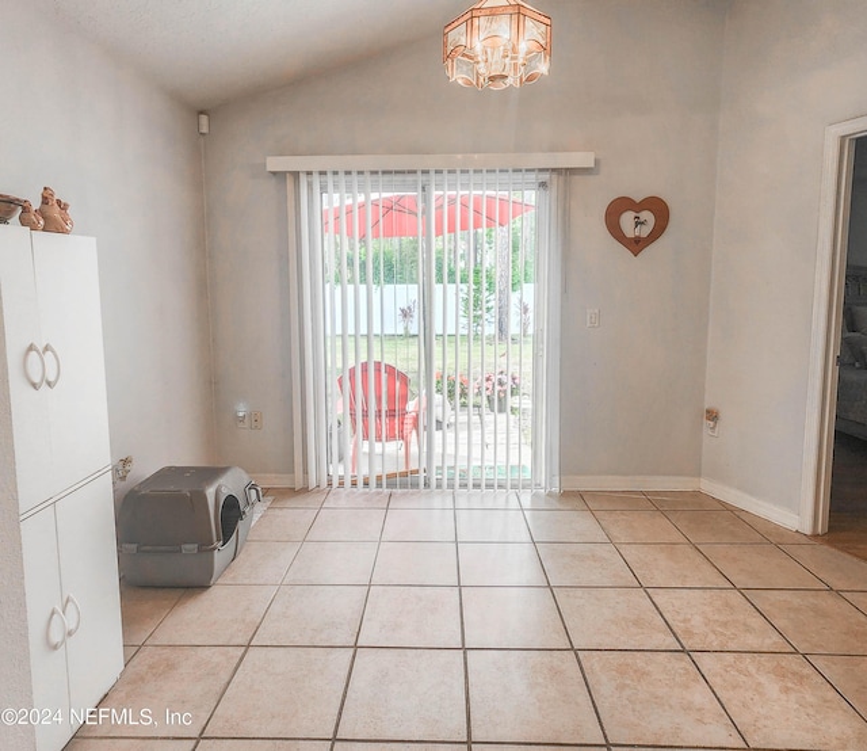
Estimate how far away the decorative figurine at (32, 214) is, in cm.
181.6
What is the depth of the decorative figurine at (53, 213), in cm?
192.4
